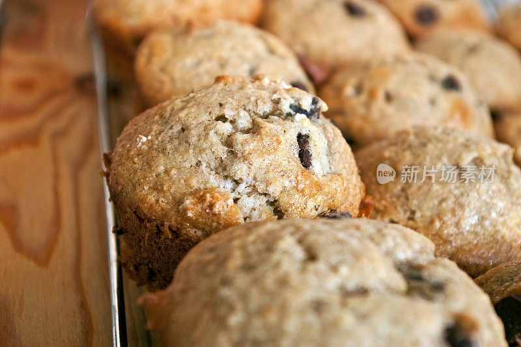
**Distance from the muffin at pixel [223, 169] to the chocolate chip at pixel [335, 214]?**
3 cm.

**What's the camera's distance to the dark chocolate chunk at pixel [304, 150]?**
20 cm.

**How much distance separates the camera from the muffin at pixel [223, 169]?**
20 cm.

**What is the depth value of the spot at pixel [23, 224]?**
25 cm.

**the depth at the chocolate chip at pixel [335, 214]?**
20 cm.

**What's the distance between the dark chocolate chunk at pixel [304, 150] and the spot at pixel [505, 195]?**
7 cm.

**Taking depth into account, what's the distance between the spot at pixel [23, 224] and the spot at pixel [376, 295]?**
14 cm.

